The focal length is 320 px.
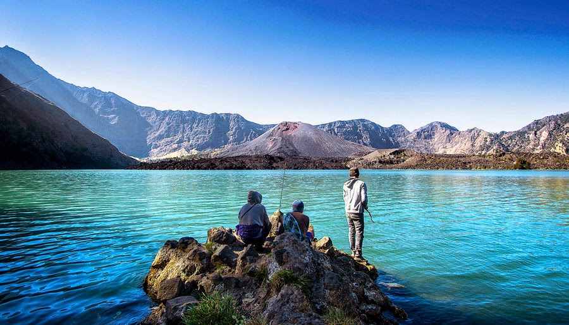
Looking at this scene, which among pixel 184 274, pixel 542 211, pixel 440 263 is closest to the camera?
pixel 184 274

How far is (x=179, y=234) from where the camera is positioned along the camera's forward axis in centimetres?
1523

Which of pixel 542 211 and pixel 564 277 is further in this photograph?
pixel 542 211

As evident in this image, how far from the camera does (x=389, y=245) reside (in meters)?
13.4

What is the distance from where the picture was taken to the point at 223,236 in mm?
9297

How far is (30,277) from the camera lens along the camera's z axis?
895cm

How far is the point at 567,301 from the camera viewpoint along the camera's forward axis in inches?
303

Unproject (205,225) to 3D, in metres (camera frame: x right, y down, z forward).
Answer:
(-4.24, 3.38, 17.33)

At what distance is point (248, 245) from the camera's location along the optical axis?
7.67 meters

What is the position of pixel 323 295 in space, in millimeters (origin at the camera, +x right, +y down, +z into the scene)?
(721, 2474, 6008)

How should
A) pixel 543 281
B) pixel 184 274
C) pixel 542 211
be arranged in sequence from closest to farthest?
pixel 184 274 < pixel 543 281 < pixel 542 211

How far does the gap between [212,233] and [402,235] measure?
31.6 ft

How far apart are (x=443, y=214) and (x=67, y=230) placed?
71.7 ft

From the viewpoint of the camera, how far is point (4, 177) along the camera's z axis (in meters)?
69.9

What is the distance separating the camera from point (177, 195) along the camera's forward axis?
34438 mm

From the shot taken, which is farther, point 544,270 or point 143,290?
point 544,270

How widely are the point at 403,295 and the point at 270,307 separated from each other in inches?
171

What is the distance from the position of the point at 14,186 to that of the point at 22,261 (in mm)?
43334

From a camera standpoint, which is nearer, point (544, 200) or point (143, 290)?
point (143, 290)

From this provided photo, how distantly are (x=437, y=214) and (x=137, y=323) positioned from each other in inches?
770

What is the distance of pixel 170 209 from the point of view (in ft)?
77.9

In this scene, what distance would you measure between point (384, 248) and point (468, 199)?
21.5 meters

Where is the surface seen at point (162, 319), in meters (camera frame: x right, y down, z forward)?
(-2.19, 2.83, 5.83)
